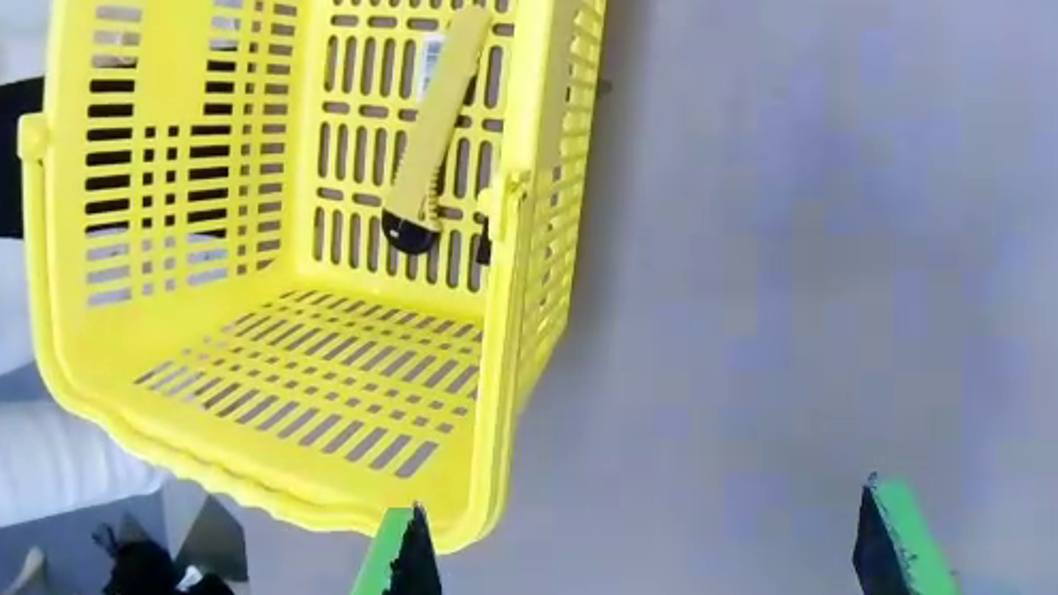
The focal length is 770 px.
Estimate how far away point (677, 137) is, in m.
0.406
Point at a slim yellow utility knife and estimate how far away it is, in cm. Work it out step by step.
Position in the image: (431, 137)
Edges: (402, 250), (463, 8)
Apparent span = √((463 - 402)² + (250 - 8)²) = 250 px
True span ≈ 14.4 cm
Distance from the camera = focal length · true span / apparent span = 770 · 14.4 / 250 = 44.4 cm
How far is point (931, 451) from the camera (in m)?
0.411
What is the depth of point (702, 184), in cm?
40.9
